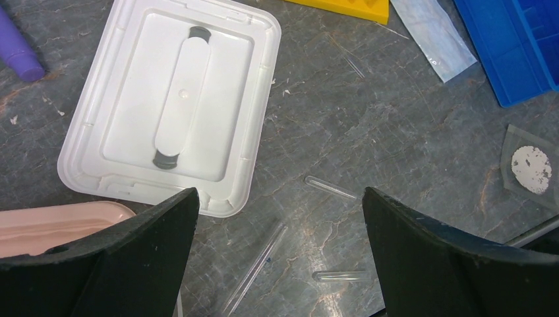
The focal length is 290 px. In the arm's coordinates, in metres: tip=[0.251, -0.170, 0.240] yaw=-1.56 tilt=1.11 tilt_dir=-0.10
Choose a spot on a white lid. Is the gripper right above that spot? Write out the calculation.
White lid: pixel (165, 99)
Going straight down, the gripper lands at: (244, 210)
Gap right in the image ≈ -0.105 m
Gap up in the image ≈ 0.142 m
Image right, in the arm's axes = (cos(yaw), sin(yaw)) = (cos(-1.56), sin(-1.56)) = (0.011, -1.000)
Image up, in the arm's axes = (-sin(yaw), cos(yaw)) = (1.000, 0.011)
Move = gap right × image right + gap up × image up = -0.105 × (0.011, -1.000) + 0.142 × (1.000, 0.011) = (0.141, 0.107) m
Target = tip + move = (0.251, -0.170) + (0.141, 0.107) = (0.392, -0.063) m
Length of the move = √(0.141² + 0.107²) = 0.177 m
Lined up (within 0.02 m)? 0.177 ≥ 0.02, so no
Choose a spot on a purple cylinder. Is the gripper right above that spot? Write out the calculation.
Purple cylinder: pixel (20, 52)
Going straight down, the gripper lands at: (244, 210)
Gap right in the image ≈ -0.258 m
Gap up in the image ≈ 0.175 m
Image right, in the arm's axes = (cos(yaw), sin(yaw)) = (cos(-1.56), sin(-1.56)) = (0.011, -1.000)
Image up, in the arm's axes = (-sin(yaw), cos(yaw)) = (1.000, 0.011)
Move = gap right × image right + gap up × image up = -0.258 × (0.011, -1.000) + 0.175 × (1.000, 0.011) = (0.172, 0.260) m
Target = tip + move = (0.251, -0.170) + (0.172, 0.260) = (0.423, 0.090) m
Length of the move = √(0.172² + 0.260²) = 0.312 m
Lined up (within 0.02 m)? 0.312 ≥ 0.02, so no
